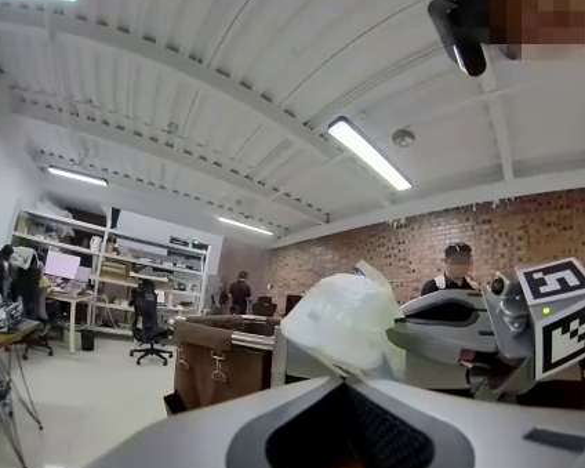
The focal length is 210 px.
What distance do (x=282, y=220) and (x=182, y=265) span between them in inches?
82.61

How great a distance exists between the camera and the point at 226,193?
365.5 centimetres

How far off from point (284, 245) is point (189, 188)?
220.1 centimetres

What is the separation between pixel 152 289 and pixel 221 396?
2746mm

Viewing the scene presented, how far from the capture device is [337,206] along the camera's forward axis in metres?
3.551

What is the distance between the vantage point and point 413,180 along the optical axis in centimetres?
243.2

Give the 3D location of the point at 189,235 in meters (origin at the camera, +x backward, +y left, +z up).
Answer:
(-4.091, 2.041, 0.018)

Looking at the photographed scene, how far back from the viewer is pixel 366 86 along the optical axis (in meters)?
1.494

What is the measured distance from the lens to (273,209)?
396.8 centimetres

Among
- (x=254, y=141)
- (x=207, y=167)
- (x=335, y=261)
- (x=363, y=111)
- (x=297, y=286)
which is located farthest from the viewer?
(x=297, y=286)

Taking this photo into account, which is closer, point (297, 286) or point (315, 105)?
point (315, 105)

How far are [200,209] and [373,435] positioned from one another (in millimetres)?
4340

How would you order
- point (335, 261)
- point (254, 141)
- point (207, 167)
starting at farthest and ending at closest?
1. point (335, 261)
2. point (207, 167)
3. point (254, 141)

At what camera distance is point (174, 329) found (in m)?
0.399

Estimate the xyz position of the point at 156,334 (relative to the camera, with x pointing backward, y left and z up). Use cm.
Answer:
(-242.2, 187.9, -125.0)

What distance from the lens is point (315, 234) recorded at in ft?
12.921

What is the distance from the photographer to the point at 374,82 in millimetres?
1434

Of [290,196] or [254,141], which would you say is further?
[290,196]

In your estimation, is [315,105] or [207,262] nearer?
[315,105]

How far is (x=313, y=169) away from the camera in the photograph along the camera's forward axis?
262.3 cm

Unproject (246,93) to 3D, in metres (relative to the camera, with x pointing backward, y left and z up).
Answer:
(-1.720, 0.428, 1.223)

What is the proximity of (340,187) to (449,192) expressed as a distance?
1.478 m

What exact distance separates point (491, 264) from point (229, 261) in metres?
4.458
